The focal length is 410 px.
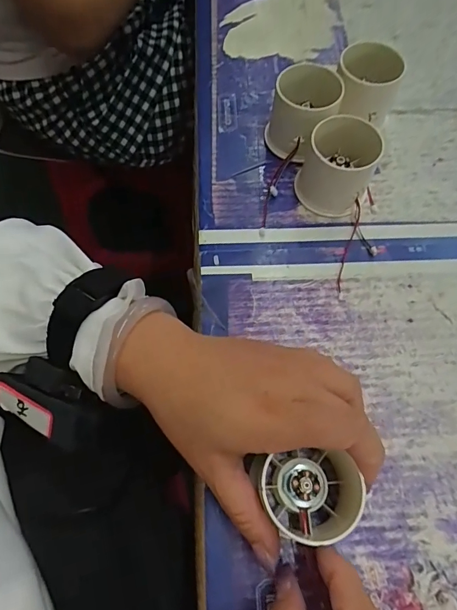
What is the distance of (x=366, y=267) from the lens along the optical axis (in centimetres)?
30.2

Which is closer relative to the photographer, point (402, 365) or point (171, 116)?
point (402, 365)

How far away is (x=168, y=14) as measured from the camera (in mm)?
537

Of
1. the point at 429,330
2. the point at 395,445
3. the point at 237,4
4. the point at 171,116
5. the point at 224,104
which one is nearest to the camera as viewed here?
the point at 395,445

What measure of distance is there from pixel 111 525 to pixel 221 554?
3.32 inches

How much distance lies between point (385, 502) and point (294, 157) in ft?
0.840

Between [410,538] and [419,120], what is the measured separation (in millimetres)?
326

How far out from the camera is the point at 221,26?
0.397m

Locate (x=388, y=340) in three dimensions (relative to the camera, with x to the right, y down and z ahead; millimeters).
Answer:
(110, 24, 281)

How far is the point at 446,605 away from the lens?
0.732ft

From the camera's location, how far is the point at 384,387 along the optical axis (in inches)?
10.58

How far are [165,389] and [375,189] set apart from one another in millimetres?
235

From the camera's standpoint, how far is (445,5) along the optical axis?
16.74 inches

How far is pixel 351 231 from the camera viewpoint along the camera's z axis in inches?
12.25

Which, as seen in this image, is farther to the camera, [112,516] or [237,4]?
[237,4]

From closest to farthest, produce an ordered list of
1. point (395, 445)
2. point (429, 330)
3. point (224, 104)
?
1. point (395, 445)
2. point (429, 330)
3. point (224, 104)

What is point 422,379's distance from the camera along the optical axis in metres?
0.271

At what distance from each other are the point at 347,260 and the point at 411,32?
27.8 cm

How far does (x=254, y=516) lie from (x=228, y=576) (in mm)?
49

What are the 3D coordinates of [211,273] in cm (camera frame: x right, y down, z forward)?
(-1.3, -2.4, 29.9)

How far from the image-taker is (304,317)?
28.6 cm

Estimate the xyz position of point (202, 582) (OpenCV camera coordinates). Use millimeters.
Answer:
(-15, 155, 228)

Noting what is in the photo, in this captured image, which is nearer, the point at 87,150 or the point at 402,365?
the point at 402,365
